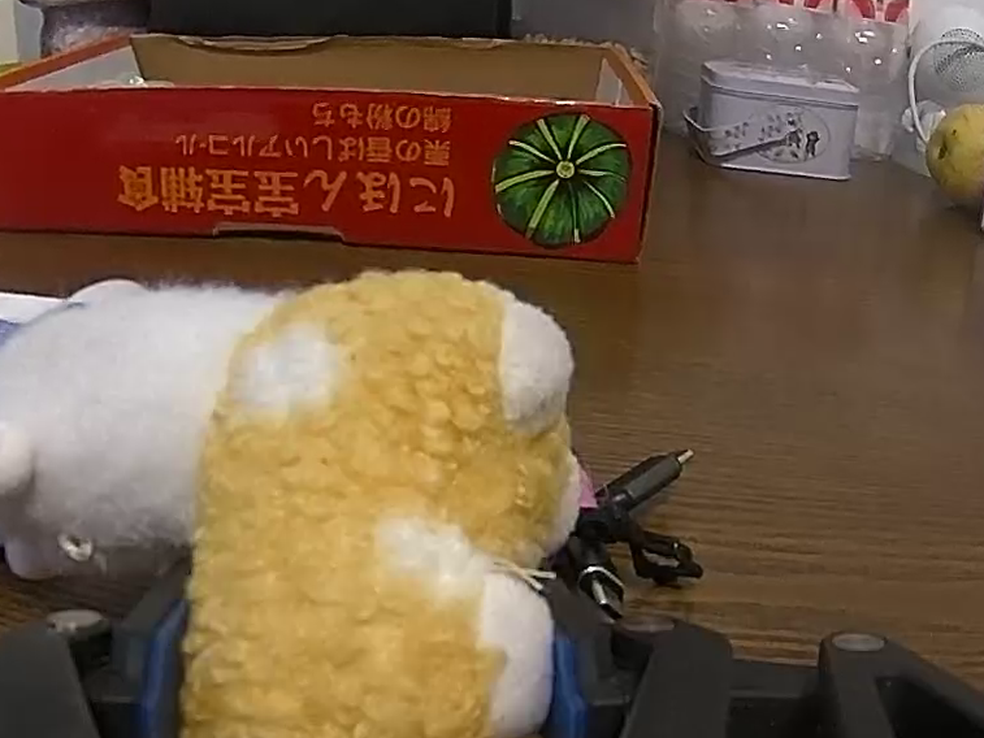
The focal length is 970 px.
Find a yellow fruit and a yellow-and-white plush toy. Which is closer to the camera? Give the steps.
Yellow fruit: pixel (961, 150), depth ≈ 51.3 cm
Yellow-and-white plush toy: pixel (384, 460), depth ≈ 12.3 cm
Depths: 12.3 < 51.3
Answer: yellow-and-white plush toy
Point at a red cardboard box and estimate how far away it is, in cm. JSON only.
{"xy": [355, 138], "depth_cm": 40.6}
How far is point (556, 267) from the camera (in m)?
0.407
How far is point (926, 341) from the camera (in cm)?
34.6
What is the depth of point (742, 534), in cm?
23.3
